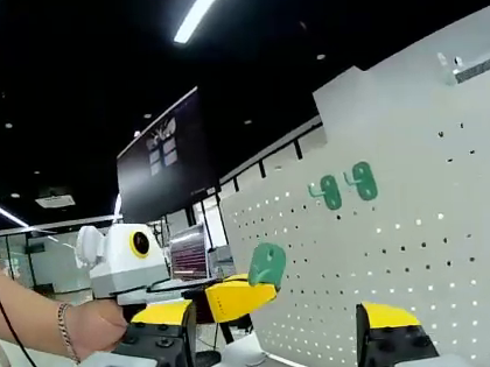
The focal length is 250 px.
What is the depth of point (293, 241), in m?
0.372
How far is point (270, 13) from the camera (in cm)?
192.3
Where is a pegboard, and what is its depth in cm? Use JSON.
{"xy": [468, 218], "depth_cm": 18.4}
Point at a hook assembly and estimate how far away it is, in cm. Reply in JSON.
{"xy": [266, 262], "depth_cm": 17.4}
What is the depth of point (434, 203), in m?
0.211
